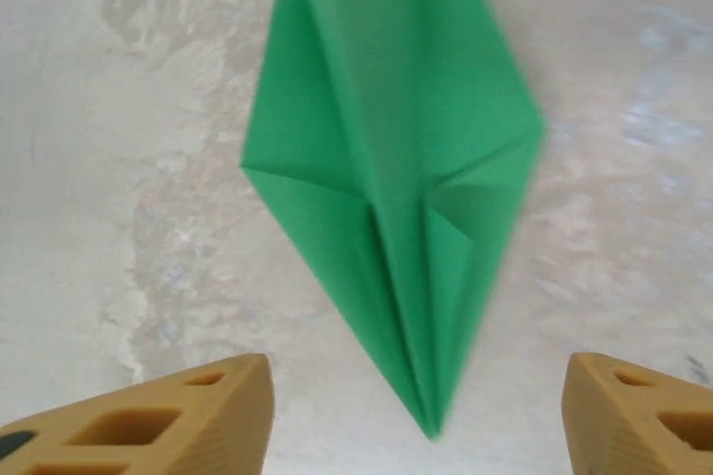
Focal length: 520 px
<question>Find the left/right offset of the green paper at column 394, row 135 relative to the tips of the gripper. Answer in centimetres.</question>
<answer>1.1 centimetres to the left</answer>
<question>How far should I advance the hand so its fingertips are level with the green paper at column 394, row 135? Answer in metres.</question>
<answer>around 0.132 metres</answer>
